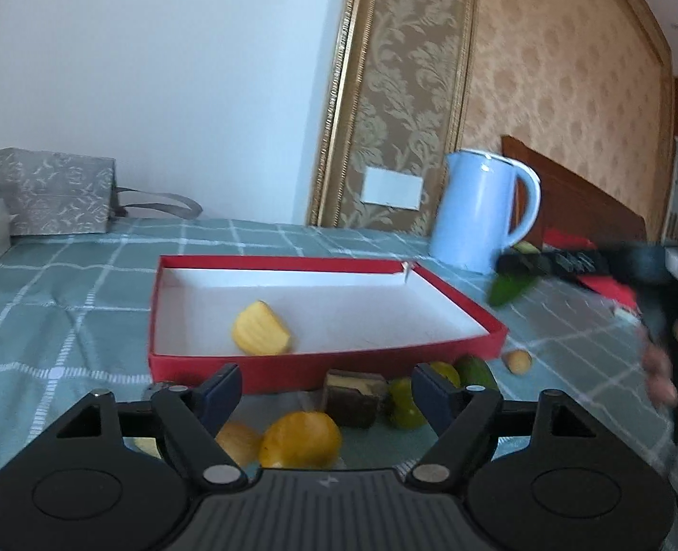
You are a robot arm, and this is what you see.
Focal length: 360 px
Q: More than 0.04 m between the camera and the point at (454, 394)?
A: yep
Q: More than 0.25 m between the camera and the point at (463, 291)?
A: yep
Q: More than 0.69 m between the camera and the point at (489, 320)?
A: nope
